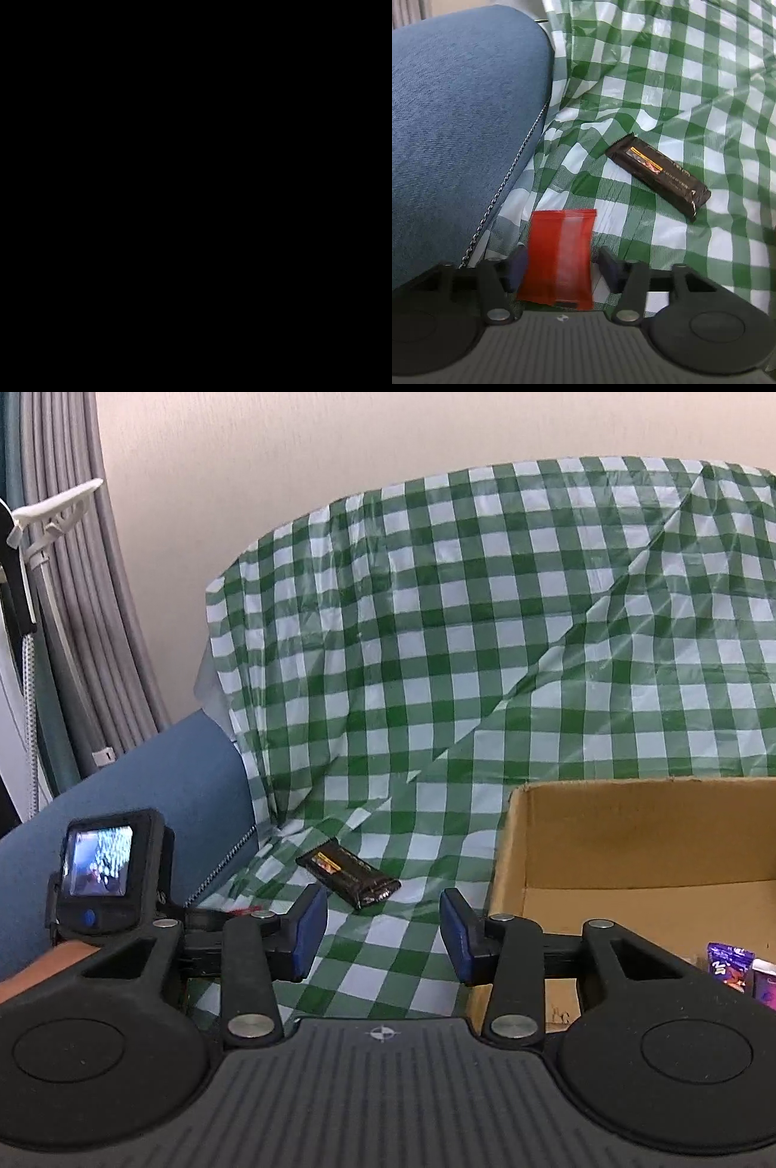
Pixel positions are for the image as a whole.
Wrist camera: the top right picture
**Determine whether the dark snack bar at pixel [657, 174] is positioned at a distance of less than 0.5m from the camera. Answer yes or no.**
Yes.

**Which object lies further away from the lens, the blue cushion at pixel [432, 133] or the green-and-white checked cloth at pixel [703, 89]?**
green-and-white checked cloth

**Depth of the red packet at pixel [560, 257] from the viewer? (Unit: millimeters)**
152

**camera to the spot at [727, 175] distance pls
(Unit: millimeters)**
233

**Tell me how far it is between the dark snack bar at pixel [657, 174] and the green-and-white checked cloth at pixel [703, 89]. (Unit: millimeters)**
191

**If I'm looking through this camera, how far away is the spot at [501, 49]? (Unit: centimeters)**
13.3

